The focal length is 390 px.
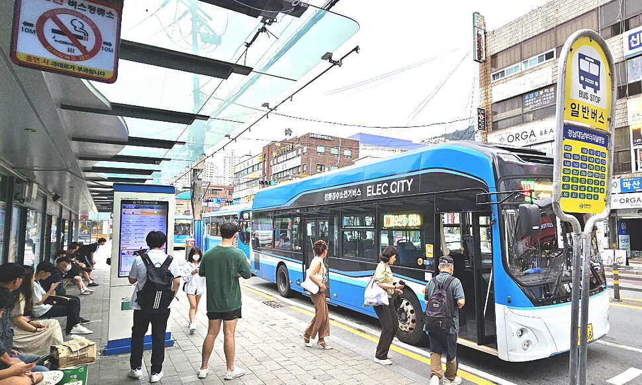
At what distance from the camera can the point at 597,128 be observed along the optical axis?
2.81 metres

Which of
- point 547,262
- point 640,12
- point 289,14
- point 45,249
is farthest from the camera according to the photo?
point 640,12

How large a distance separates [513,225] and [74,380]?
5.37m

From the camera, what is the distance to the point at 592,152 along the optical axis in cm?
278

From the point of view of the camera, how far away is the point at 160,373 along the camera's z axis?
4.69 metres

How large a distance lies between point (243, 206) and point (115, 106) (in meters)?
12.0

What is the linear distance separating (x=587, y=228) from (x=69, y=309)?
7786 mm

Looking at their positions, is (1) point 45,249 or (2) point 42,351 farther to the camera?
(1) point 45,249

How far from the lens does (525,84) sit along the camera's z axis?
25.2m

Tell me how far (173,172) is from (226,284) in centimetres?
1083

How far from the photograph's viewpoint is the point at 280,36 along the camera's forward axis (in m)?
4.34

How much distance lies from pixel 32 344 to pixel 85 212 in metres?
27.6

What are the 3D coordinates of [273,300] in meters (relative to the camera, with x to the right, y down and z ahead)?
(-1.28, 2.92, 10.43)

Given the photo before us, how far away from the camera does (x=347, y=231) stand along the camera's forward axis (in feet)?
27.1

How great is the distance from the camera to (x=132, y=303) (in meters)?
4.72

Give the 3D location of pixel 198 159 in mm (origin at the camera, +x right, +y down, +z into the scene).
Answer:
(-3765, -1025, 11859)

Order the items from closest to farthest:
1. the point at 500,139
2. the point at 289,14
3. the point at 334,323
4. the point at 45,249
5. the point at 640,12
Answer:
1. the point at 289,14
2. the point at 334,323
3. the point at 45,249
4. the point at 640,12
5. the point at 500,139

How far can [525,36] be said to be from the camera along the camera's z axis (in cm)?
2569

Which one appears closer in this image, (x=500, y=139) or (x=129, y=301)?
(x=129, y=301)

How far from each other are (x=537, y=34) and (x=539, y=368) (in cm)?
2567

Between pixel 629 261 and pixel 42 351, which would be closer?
pixel 42 351

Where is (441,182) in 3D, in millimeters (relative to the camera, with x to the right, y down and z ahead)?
(1895, -151, 6066)

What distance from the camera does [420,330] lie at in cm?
623
